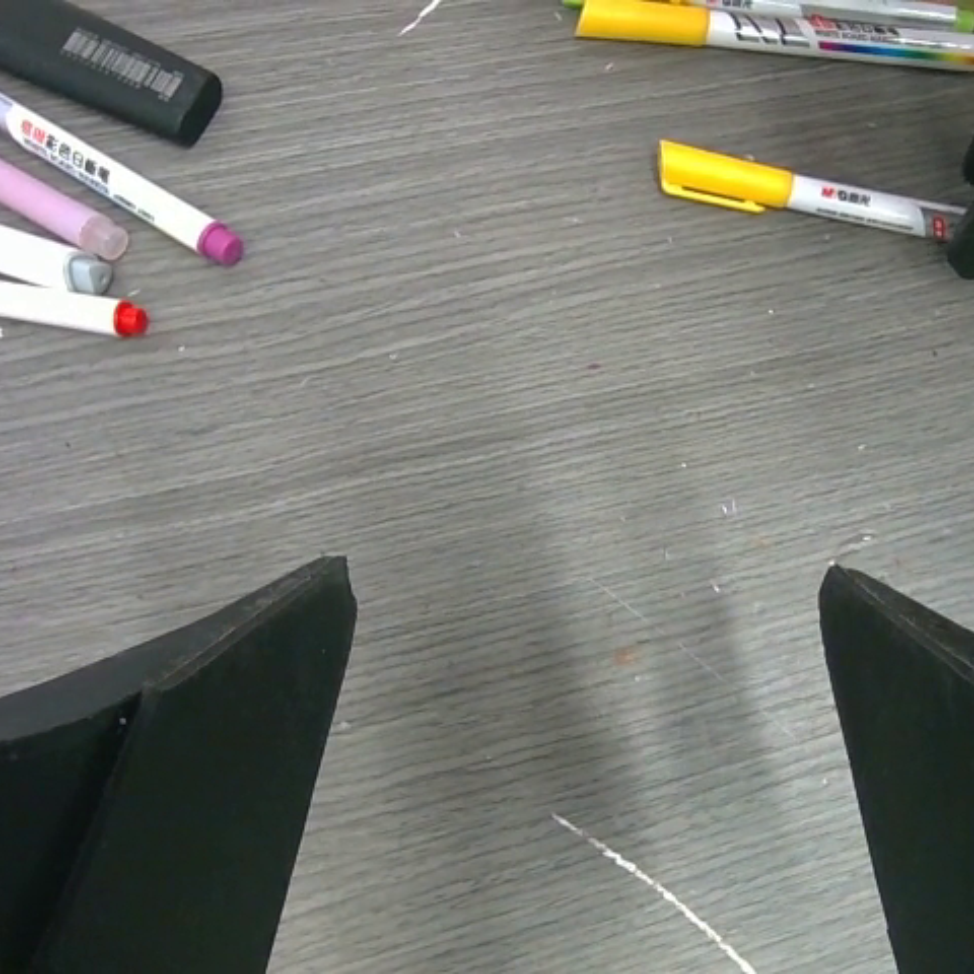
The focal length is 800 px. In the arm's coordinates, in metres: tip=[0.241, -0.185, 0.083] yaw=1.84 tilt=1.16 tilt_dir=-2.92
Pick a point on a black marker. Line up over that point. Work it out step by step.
Black marker: at (90, 61)
Where the gripper would land: (559, 620)
Error right in the picture ≈ -0.138 m
Error up in the picture ≈ 0.150 m
Picture right, in the arm's axes = (cos(yaw), sin(yaw)) = (cos(1.84), sin(1.84)) = (-0.266, 0.964)
Picture up, in the arm's axes = (-sin(yaw), cos(yaw)) = (-0.964, -0.266)
Move = error right × picture right + error up × picture up = -0.138 × (-0.266, 0.964) + 0.150 × (-0.964, -0.266) = (-0.108, -0.173) m
Goal = tip + move = (0.241, -0.185) + (-0.108, -0.173) = (0.133, -0.358) m
Length of the move = √((-0.108)² + (-0.173)²) = 0.204 m
Already lined up (within 0.02 m)? 0.204 ≥ 0.02, so no
